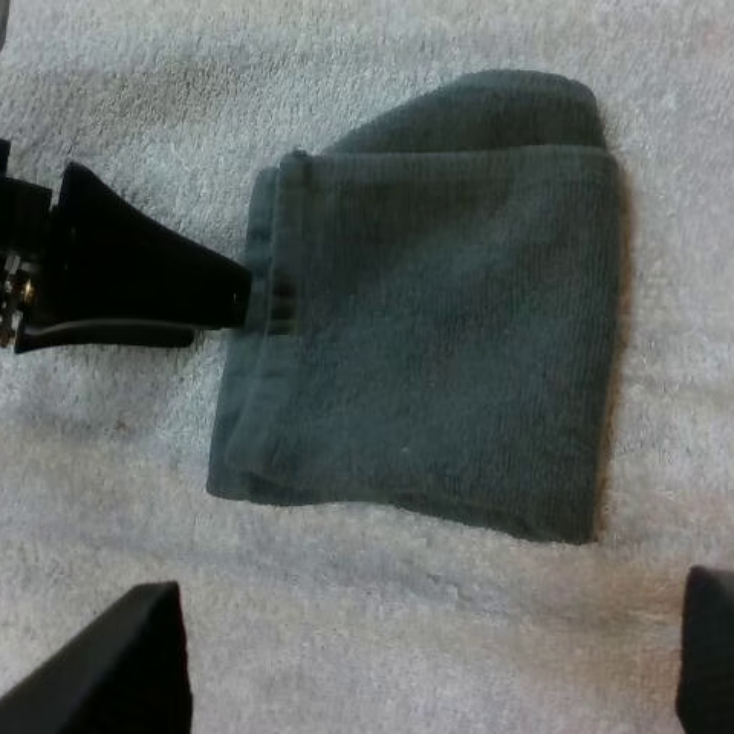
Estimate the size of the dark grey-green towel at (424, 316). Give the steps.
True size: about 16.7 cm
Endpoints: (399, 505), (456, 83)
Size in the image = sqrt((456 - 399)^2 + (505 - 83)^2) = 426 px
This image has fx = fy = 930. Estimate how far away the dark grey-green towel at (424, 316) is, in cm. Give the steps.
Depth = focal length * true size / size in the image = 930 * 16.7 / 426 = 36.5 cm
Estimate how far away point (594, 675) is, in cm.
32.0
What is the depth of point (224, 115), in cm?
40.7
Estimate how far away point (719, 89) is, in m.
0.339
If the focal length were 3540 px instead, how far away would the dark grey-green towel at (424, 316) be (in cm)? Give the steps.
Depth = focal length * true size / size in the image = 3540 * 16.7 / 426 = 138.8 cm
